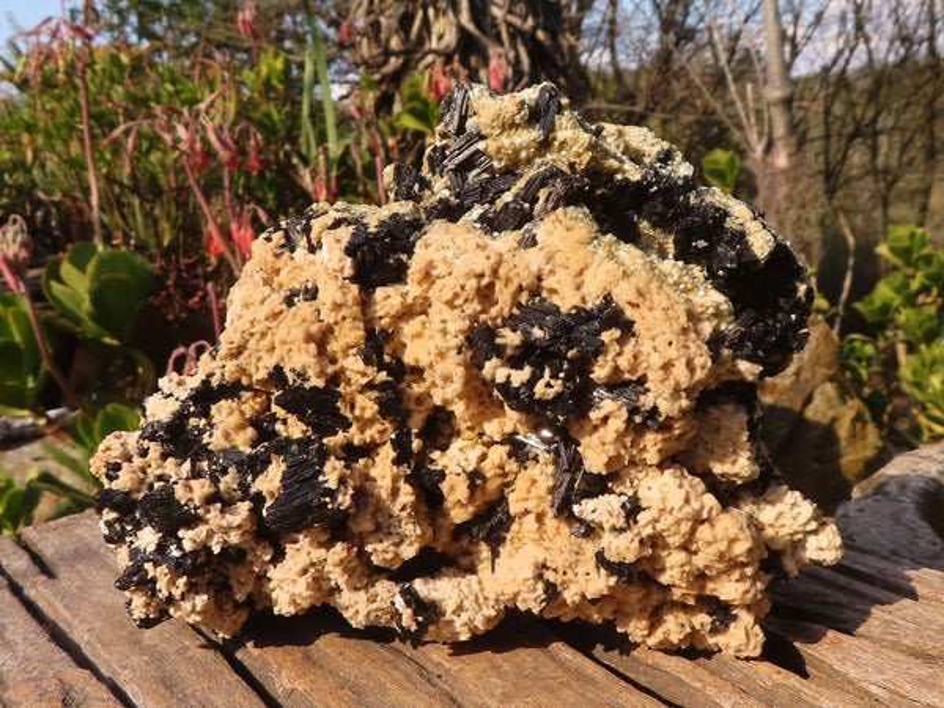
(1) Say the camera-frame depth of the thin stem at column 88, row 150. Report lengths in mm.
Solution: Approximately 543mm
